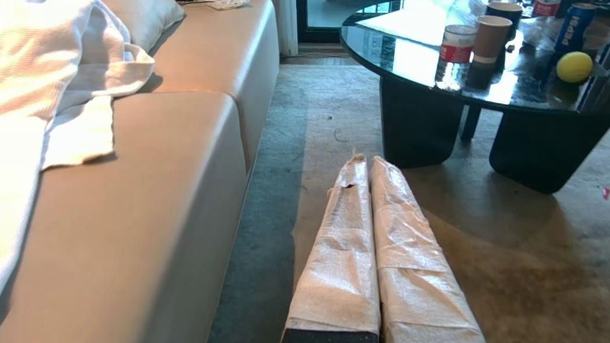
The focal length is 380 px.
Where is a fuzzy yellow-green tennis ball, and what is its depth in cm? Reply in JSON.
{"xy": [574, 67], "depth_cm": 82.8}
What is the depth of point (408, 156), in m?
1.293
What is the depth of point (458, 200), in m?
1.208
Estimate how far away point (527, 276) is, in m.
0.977
